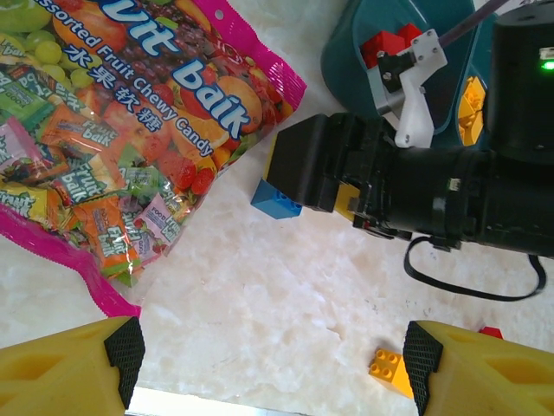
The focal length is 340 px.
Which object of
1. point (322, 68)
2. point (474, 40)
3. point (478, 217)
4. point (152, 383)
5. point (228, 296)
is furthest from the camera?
point (474, 40)

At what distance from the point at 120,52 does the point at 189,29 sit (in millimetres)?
62

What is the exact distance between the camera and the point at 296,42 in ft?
1.205

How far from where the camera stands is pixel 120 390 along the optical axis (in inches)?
3.24

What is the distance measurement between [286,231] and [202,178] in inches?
4.73

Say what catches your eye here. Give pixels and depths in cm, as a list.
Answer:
- orange lego [386, 367]: 36.0 cm

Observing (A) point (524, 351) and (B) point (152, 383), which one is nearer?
(A) point (524, 351)

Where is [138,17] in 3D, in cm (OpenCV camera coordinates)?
(-9.3, -13.5, 23.6)

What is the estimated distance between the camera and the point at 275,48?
353 millimetres

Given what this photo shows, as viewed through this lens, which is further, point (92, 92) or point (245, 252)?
point (245, 252)

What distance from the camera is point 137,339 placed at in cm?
9.1

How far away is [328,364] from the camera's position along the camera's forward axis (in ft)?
1.137

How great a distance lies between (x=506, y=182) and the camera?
176 millimetres

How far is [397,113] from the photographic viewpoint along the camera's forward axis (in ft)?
0.804

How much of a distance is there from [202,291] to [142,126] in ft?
0.468

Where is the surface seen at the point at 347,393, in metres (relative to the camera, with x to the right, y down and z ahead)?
(0.080, 0.191, 0.355)

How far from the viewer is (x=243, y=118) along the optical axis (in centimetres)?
27.1
